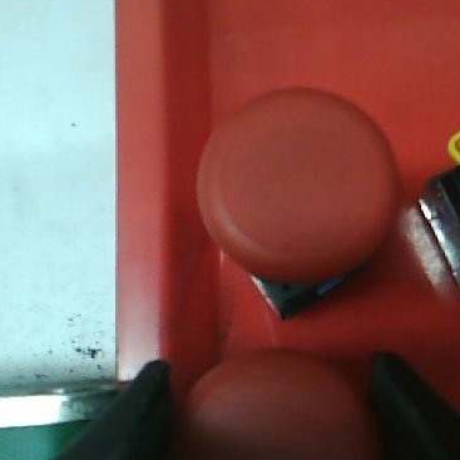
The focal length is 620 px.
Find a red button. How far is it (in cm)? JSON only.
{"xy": [298, 183], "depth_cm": 11.5}
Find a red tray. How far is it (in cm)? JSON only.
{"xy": [438, 41], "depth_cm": 20.2}
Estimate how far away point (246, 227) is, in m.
0.115
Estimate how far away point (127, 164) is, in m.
0.165
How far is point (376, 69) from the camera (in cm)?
20.0
